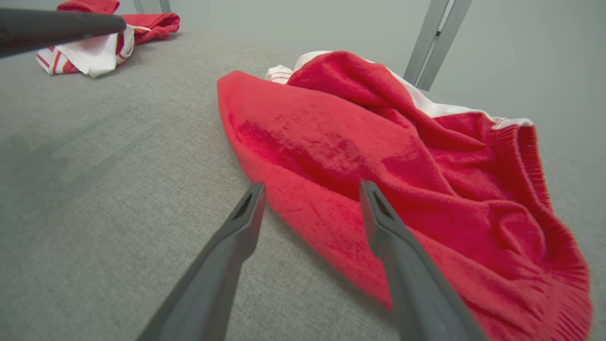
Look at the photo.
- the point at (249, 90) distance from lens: 18.5cm
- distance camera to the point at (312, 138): 14.5cm
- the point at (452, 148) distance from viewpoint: 18.3cm
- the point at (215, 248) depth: 7.3cm
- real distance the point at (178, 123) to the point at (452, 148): 23.8cm
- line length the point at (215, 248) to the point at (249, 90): 14.3cm
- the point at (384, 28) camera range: 57.9cm
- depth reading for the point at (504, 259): 12.2cm
